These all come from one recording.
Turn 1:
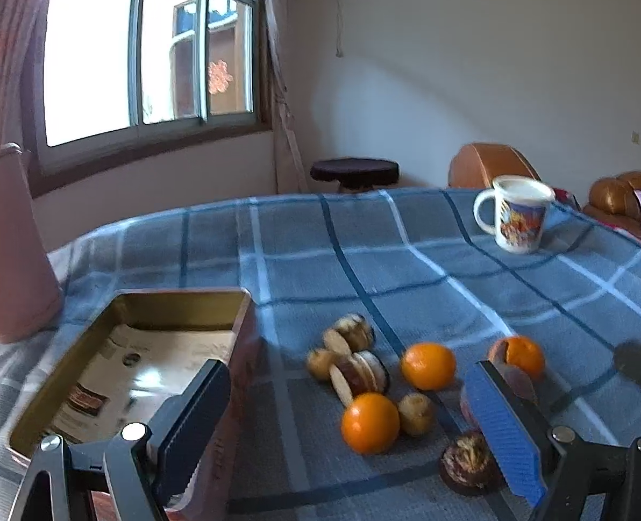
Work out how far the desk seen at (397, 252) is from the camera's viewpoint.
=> 0.439 meters
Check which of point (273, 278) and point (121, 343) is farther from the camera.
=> Point (273, 278)
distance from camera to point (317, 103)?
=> 2.483 meters
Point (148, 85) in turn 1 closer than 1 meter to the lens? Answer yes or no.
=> No
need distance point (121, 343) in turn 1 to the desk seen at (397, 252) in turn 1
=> 0.353 meters
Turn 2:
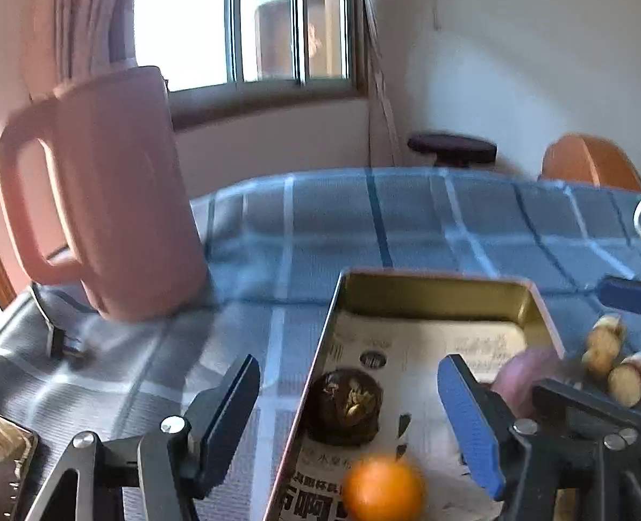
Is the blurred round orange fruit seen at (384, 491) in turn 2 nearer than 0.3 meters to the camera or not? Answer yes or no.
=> Yes
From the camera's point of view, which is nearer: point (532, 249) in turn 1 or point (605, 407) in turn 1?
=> Point (605, 407) in turn 1
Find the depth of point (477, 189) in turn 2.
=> 0.397 meters
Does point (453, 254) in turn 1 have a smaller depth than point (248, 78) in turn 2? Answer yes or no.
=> Yes
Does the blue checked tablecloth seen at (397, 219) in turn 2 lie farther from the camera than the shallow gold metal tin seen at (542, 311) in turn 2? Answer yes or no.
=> Yes
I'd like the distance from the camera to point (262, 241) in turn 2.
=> 0.371 meters
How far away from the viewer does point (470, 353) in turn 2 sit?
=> 0.219 meters
